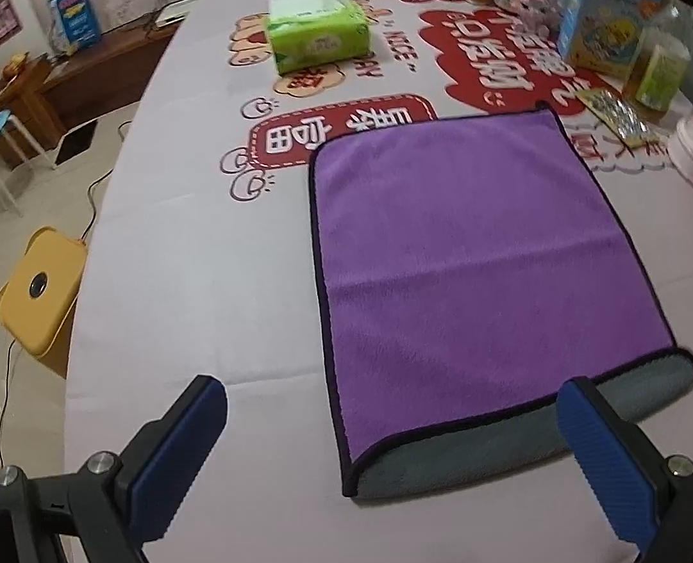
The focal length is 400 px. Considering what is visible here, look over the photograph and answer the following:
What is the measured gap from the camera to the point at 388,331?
0.957ft

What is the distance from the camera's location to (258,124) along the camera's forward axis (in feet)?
1.414

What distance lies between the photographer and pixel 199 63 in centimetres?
53.5

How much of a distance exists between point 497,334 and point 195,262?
0.268 meters

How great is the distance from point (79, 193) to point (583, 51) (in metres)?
1.974

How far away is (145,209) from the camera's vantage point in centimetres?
38.7

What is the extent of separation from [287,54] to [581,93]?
397mm

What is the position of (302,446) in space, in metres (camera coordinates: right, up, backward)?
(-0.033, -0.117, -0.261)

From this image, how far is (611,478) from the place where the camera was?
0.224 feet

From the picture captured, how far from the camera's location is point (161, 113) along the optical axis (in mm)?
476

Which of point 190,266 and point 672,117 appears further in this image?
point 672,117

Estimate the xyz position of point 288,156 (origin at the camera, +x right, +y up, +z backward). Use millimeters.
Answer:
(-63, 131, -399)

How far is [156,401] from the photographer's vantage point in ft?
0.938

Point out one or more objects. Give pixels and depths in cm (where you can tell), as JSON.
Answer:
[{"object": "yellow stool", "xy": [37, 296]}, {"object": "purple towel", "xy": [473, 270], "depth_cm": 30.8}, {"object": "pink tablecloth", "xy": [184, 296], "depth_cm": 33.0}]

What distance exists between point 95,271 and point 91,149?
185.1cm

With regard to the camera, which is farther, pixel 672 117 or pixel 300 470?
pixel 672 117

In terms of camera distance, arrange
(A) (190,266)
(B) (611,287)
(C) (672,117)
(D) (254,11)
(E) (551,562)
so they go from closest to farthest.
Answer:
(E) (551,562) → (B) (611,287) → (A) (190,266) → (C) (672,117) → (D) (254,11)

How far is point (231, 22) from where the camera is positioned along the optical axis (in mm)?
609
